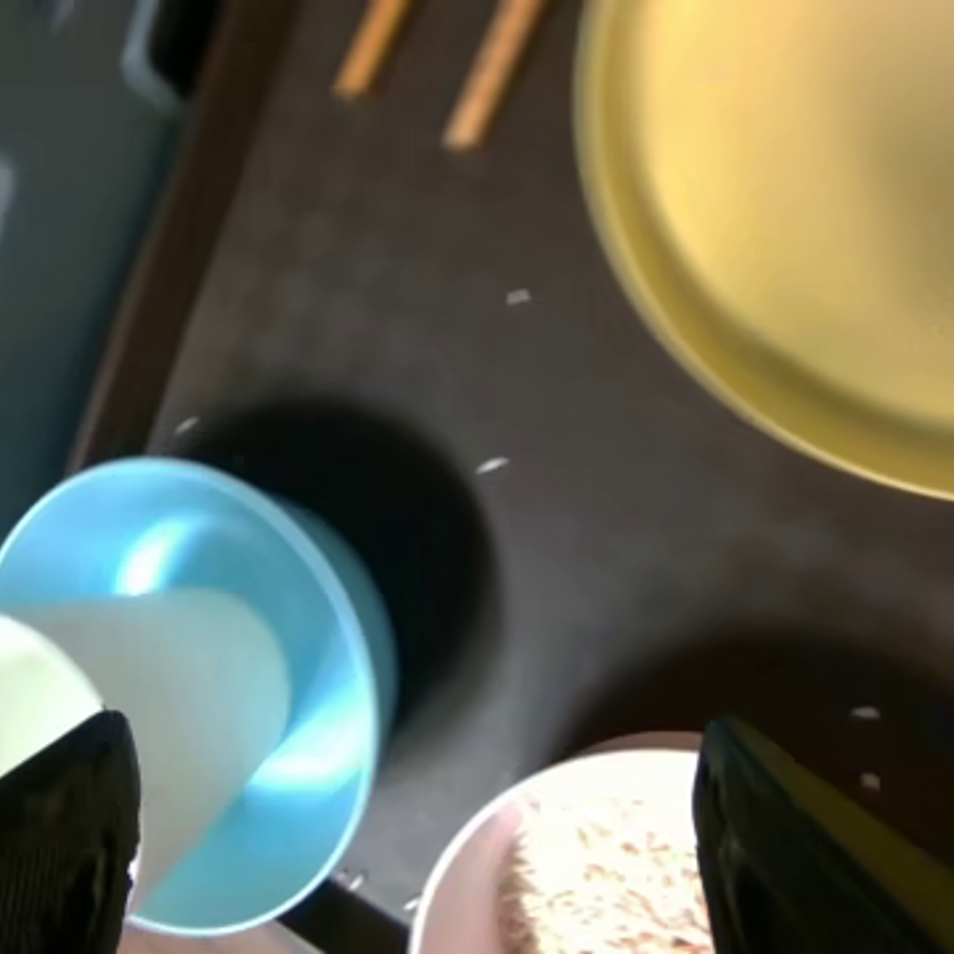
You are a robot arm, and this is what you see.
Prompt: With fingertips that can travel 38 cm in a straight line, would the gripper fail to reach the yellow plate @ (923, 189)? Reply YES or NO.
Response: NO

Prompt: which direction does the blue bowl @ (152, 526) need to be dragged to reach the dark serving tray @ (380, 348), right or left?
Response: right

Prompt: To head to the yellow plate @ (923, 189), should the blue bowl @ (152, 526) move down or up in the image?
Response: up

Prompt: Which vertical direction in the image is the dark serving tray @ (380, 348) from the blue bowl @ (152, 526)? Answer up or down.
Response: up

